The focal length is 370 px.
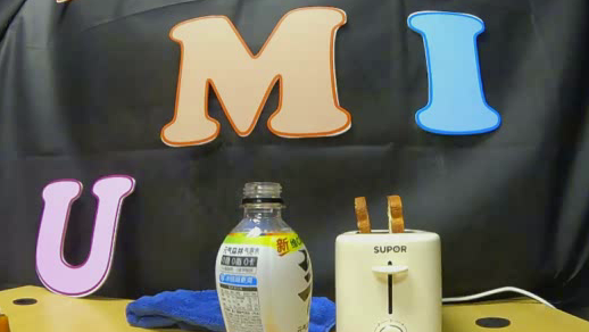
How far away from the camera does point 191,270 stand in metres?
0.765

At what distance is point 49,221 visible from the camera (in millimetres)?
794

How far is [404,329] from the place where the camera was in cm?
37.8

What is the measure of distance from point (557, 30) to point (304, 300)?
2.969 ft

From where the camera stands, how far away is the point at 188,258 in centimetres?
76.8

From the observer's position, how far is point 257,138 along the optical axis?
74.4 cm

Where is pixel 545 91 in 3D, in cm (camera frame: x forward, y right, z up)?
(65.4, 53.7, 21.1)

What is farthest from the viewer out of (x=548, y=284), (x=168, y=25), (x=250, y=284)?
(x=168, y=25)

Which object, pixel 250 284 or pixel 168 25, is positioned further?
pixel 168 25

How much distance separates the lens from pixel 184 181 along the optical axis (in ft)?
2.556

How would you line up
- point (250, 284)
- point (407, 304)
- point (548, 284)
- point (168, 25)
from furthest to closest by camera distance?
1. point (168, 25)
2. point (548, 284)
3. point (407, 304)
4. point (250, 284)

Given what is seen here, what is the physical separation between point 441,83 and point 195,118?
0.519m

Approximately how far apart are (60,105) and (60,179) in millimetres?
234

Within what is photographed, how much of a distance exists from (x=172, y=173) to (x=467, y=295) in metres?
0.701

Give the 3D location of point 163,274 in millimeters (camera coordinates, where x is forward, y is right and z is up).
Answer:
(774, -314, -270)

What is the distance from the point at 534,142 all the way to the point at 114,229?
37.34 inches

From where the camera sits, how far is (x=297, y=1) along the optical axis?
0.764 m

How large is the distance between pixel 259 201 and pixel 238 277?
64 millimetres

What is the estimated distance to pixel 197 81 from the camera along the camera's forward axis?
755 millimetres

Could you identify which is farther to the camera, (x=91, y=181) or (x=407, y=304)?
(x=91, y=181)

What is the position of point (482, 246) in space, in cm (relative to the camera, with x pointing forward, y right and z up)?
(64.3, 37.5, -17.7)

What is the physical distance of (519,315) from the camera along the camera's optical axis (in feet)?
1.719

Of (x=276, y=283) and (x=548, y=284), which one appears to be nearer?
(x=276, y=283)
